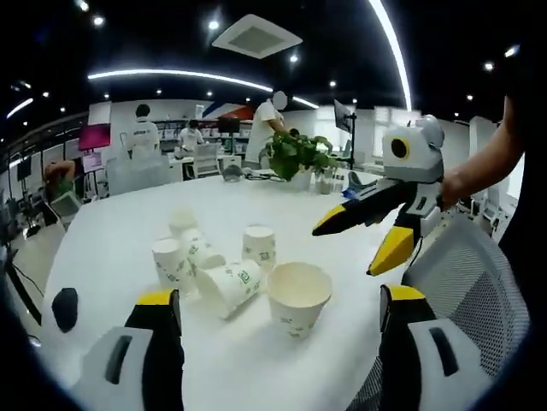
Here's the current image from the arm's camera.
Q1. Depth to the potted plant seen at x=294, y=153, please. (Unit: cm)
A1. 78.2 cm.

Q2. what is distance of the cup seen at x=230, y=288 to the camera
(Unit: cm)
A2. 20.5 cm.

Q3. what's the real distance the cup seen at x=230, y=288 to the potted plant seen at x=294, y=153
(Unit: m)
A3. 0.680 m.

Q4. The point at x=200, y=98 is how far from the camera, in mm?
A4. 4747 mm.

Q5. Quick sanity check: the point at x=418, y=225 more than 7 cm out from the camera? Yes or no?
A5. Yes.

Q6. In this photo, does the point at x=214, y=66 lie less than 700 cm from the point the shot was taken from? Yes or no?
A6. Yes.

